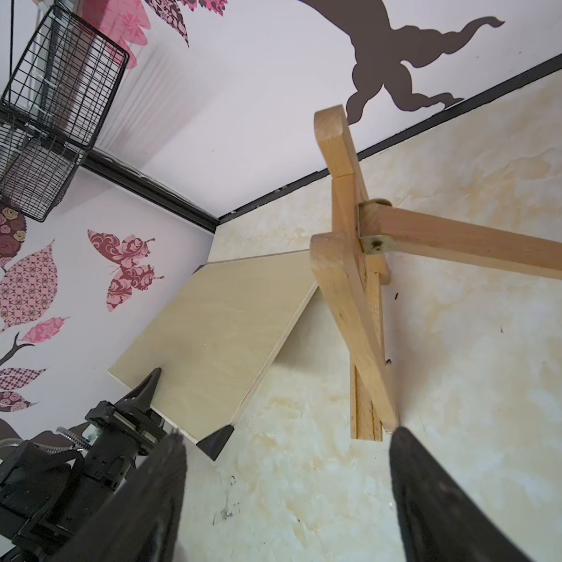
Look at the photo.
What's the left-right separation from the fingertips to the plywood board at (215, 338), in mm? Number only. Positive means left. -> 112
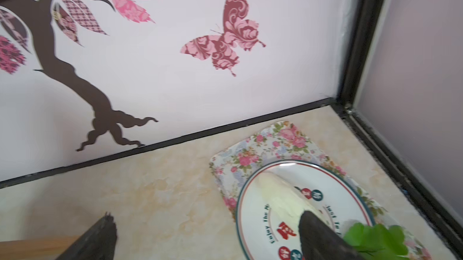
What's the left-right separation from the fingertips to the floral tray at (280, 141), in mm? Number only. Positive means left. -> -163
